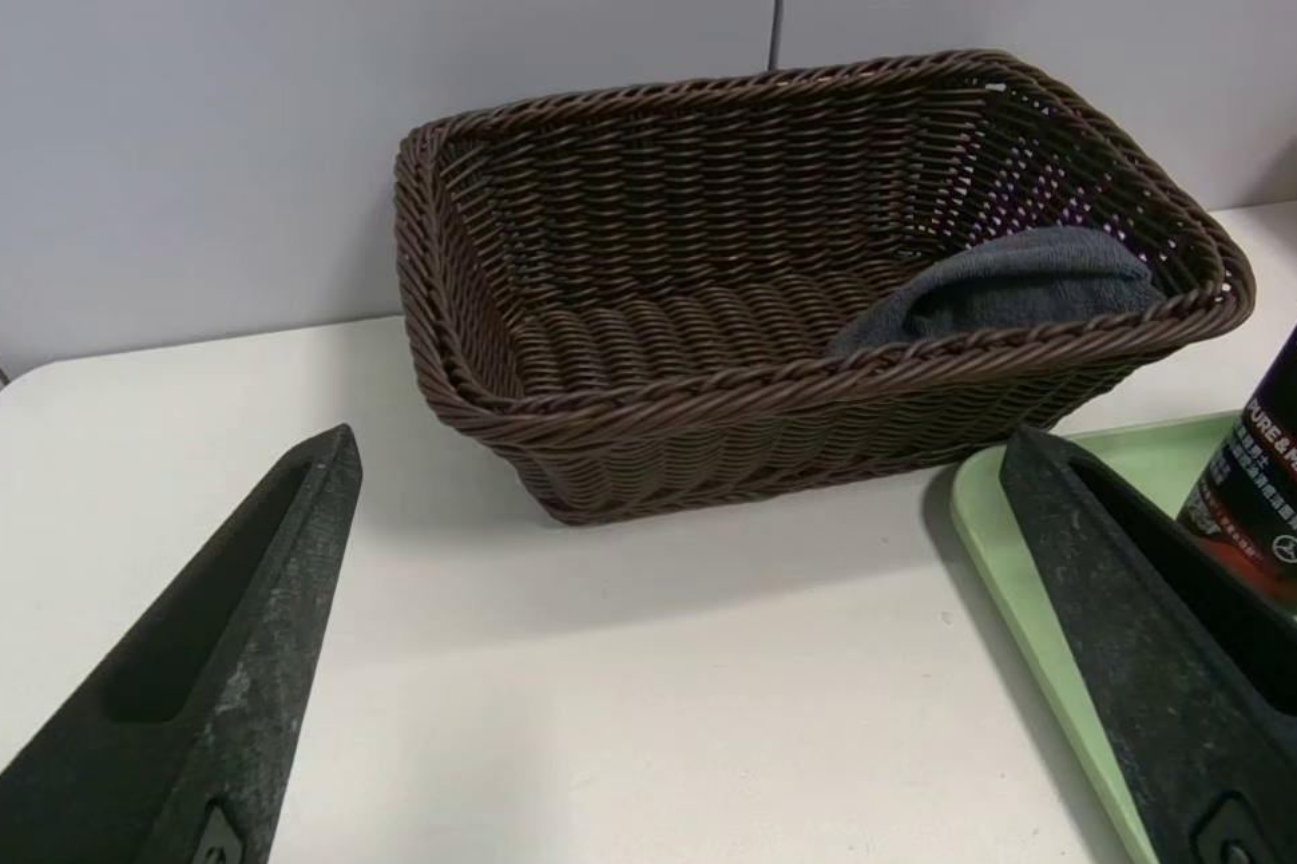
**Question:** The dark basket is how far from the camera? Roughly is fine. Answer in a sentence.
**Answer:** I'd estimate 27 cm.

**Question:** real length of the dark basket? Roughly is fine. Answer in a sentence.
**Answer:** It comes to about 30 cm.

**Question:** Ignore everything else; how wide is the dark basket? Roughly is fine. Tell me briefly.
**Answer:** Close to 19 cm.

**Question:** If I'm looking through this camera, how far away is the grey cloth? Roughly is fine. Tell me briefly.
**Answer:** Somewhere near 32 cm.

